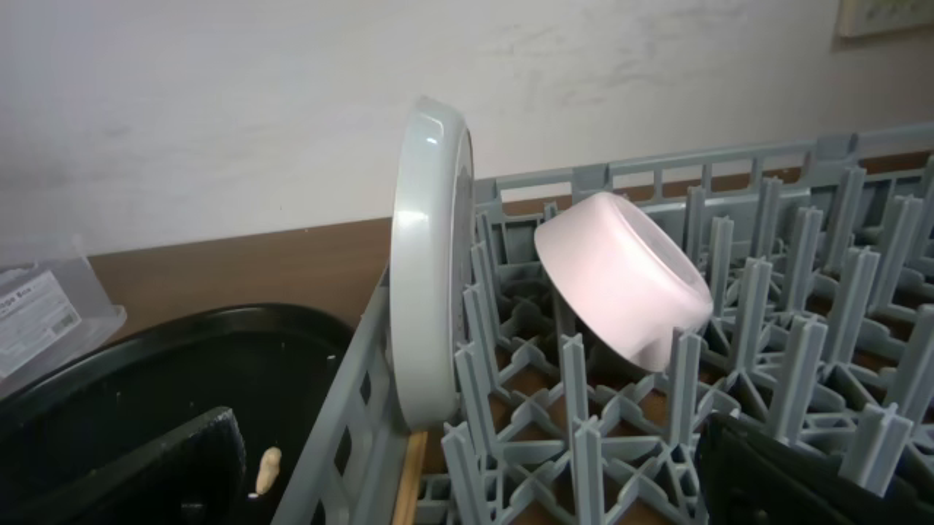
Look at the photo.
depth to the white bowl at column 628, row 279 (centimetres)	25.5
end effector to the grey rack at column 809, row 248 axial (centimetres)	21.8
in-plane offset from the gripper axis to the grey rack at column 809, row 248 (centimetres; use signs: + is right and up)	23.0, -5.1
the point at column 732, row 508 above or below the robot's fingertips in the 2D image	below
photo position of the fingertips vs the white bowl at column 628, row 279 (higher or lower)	lower
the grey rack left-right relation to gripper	right
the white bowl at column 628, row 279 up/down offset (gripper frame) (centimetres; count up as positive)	-4.4
